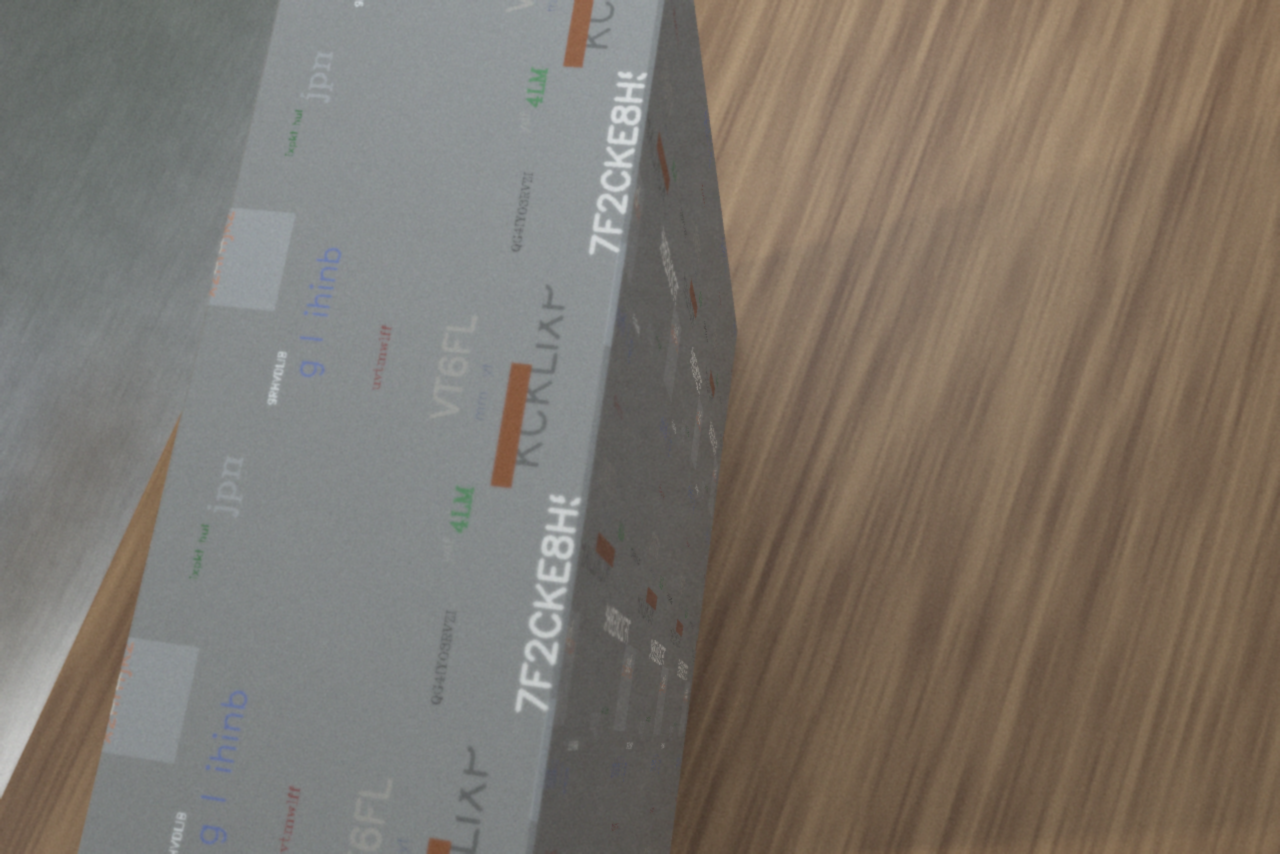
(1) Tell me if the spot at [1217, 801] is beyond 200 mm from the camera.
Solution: Yes
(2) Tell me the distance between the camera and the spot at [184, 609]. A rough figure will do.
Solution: Approximately 173 mm
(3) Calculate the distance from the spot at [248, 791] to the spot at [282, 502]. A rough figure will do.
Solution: Approximately 39 mm
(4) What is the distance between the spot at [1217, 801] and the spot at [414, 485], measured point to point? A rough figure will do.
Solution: Approximately 275 mm
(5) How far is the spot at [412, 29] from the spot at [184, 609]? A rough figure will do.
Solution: Approximately 94 mm
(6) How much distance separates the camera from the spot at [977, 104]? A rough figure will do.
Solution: Approximately 406 mm
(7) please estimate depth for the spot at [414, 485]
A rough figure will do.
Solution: Approximately 174 mm
